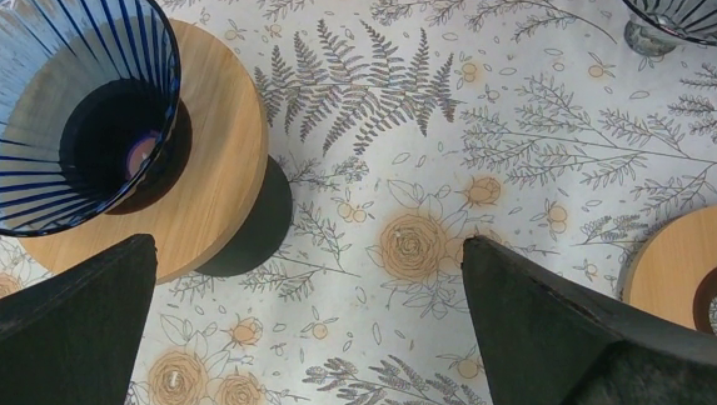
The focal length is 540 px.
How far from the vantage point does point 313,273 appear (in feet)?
1.128

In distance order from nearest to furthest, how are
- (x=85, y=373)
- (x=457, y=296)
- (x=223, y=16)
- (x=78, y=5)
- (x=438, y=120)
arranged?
1. (x=85, y=373)
2. (x=78, y=5)
3. (x=457, y=296)
4. (x=438, y=120)
5. (x=223, y=16)

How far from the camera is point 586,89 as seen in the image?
353 millimetres

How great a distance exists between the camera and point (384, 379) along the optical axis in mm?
326

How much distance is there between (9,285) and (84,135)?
208mm

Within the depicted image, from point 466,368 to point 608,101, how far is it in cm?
18.7

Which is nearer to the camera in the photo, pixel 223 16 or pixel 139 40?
pixel 139 40

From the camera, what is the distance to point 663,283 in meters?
0.300

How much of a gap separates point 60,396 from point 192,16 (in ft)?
1.172

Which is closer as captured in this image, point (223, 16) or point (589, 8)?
point (589, 8)

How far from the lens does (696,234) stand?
11.93 inches

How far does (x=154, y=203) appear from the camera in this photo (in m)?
0.212

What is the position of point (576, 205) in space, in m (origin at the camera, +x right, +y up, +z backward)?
(0.130, -0.002, -0.337)

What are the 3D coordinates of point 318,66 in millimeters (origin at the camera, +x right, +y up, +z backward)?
(-28, 95, -375)

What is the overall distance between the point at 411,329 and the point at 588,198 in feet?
0.436

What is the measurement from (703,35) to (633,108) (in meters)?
0.053

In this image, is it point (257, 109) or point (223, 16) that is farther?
point (223, 16)

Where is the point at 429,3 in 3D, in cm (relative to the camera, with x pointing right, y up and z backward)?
(4.9, 13.9, -37.7)

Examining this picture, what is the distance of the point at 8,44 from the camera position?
0.613 feet

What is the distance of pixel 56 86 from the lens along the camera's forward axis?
8.27 inches

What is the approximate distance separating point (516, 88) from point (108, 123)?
25.1cm

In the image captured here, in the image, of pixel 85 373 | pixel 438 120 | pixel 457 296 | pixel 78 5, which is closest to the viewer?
pixel 85 373

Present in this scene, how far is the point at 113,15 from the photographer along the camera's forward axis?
191 mm
